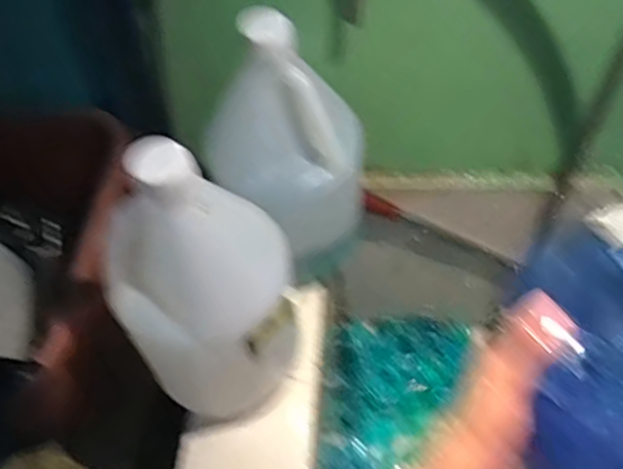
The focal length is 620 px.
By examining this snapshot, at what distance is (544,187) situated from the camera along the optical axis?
2.574 ft

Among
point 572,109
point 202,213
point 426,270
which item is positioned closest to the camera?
point 202,213

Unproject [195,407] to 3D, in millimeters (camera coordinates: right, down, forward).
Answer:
(-111, 165, 597)

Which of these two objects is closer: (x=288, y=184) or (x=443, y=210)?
(x=288, y=184)

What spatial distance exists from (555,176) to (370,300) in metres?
0.387

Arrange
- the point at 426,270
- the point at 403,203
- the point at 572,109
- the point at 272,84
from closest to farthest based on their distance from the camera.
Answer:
the point at 272,84 < the point at 572,109 < the point at 403,203 < the point at 426,270

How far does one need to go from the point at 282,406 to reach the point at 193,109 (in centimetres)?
32.5

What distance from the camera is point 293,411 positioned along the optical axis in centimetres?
61.8

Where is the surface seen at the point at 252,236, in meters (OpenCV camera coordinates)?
(-0.048, 0.002, 0.503)

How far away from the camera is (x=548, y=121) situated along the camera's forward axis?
70.5 cm

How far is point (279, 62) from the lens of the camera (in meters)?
0.512

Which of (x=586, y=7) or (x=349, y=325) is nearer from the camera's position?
(x=586, y=7)

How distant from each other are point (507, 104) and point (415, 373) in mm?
472

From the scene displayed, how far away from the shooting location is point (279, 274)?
518 millimetres

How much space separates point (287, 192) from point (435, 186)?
278 millimetres

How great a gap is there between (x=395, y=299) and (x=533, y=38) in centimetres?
51.3

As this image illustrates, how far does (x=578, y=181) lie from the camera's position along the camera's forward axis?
30.03 inches

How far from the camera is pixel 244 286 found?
49.6 cm

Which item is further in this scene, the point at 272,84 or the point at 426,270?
the point at 426,270

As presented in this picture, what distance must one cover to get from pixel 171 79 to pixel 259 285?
272mm

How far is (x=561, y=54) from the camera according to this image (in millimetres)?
626

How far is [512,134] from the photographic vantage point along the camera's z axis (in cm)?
74.1

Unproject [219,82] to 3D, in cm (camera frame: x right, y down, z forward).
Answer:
(-9.8, -16.2, 66.2)
